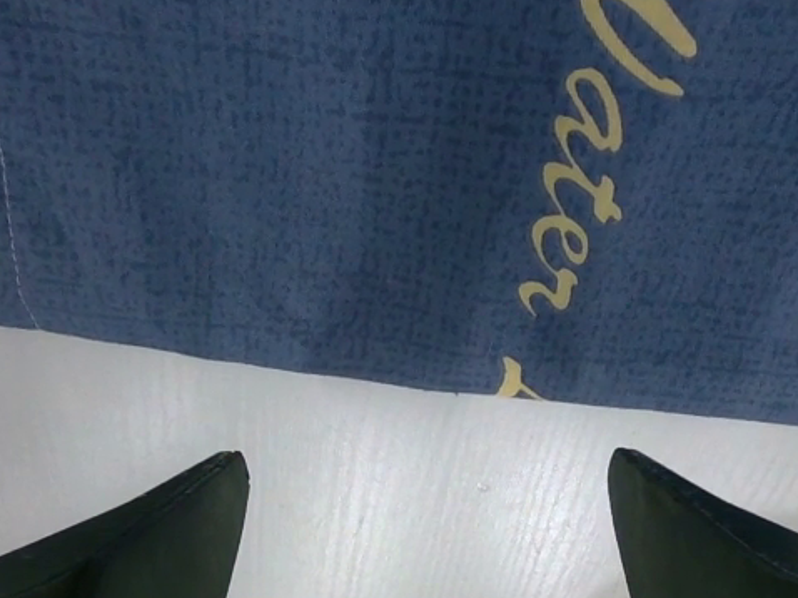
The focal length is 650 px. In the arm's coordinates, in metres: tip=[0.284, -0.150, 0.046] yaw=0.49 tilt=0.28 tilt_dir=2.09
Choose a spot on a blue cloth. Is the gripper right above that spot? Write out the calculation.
Blue cloth: pixel (284, 174)
Where the gripper would land: (427, 396)
Gap right in the picture ≈ -0.030 m
Gap up in the picture ≈ 0.058 m
Picture right, in the arm's axes = (cos(yaw), sin(yaw)) = (cos(0.49), sin(0.49)) = (0.882, 0.471)
Picture up, in the arm's axes = (-sin(yaw), cos(yaw)) = (-0.471, 0.882)
Move = gap right × picture right + gap up × picture up = -0.030 × (0.882, 0.471) + 0.058 × (-0.471, 0.882) = (-0.054, 0.037) m
New position = tip + move = (0.284, -0.150) + (-0.054, 0.037) = (0.230, -0.113) m
Length of the move = √((-0.054)² + 0.037²) = 0.065 m
Lined up (within 0.02 m)? 0.065 ≥ 0.02, so no
